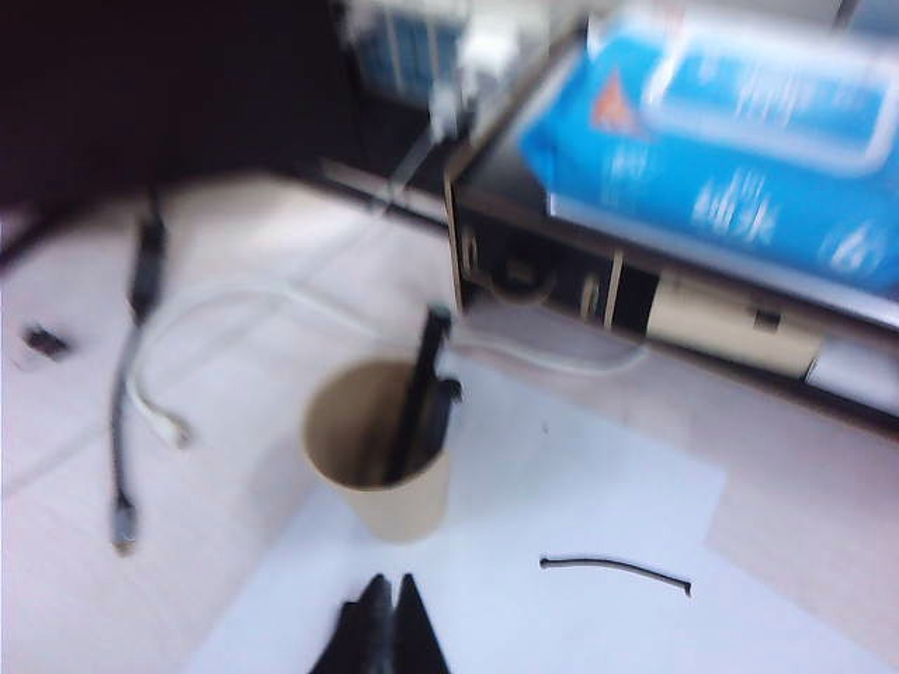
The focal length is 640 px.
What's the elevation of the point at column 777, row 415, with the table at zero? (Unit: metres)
roughly 0.000 metres
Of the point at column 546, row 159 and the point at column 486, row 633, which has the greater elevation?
the point at column 546, row 159
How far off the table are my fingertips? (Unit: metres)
roughly 0.264 metres
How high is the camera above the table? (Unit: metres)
roughly 0.362 metres
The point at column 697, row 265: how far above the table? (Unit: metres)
roughly 0.113 metres
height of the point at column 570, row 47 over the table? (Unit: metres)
roughly 0.120 metres
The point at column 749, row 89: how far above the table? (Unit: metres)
roughly 0.168 metres
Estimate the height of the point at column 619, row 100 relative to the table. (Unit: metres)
roughly 0.165 metres
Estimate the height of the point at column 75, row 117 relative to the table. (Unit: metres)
roughly 0.120 metres
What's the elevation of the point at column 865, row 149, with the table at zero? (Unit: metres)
roughly 0.166 metres
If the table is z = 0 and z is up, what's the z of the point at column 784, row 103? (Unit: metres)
roughly 0.168 metres
